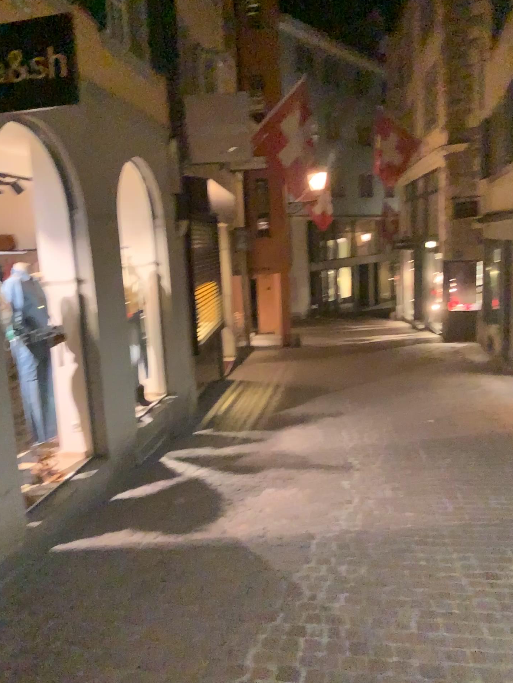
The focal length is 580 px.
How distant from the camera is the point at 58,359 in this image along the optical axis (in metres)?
4.42

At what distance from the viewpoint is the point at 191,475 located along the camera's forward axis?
4.97 meters

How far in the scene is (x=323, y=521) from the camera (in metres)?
4.00

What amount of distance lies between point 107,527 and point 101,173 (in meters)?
2.77

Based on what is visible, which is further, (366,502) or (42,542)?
(366,502)

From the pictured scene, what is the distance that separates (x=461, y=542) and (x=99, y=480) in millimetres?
2746

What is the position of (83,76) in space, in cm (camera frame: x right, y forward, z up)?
(-141, 466, 216)

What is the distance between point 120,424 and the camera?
4.97m

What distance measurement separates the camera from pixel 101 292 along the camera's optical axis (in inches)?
185

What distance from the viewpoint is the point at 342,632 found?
107 inches

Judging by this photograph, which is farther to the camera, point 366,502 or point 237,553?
point 366,502

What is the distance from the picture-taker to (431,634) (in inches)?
106

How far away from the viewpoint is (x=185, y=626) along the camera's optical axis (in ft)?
9.20

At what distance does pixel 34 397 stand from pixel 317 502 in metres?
2.20

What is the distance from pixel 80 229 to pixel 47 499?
2033mm

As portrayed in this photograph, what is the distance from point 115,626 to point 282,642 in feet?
2.71

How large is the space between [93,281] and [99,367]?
2.32ft

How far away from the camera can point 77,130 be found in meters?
4.44

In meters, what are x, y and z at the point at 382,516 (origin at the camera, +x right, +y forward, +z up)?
(0.89, 4.07, -1.23)

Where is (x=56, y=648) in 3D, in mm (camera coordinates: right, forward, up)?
(-921, 2667, -1410)
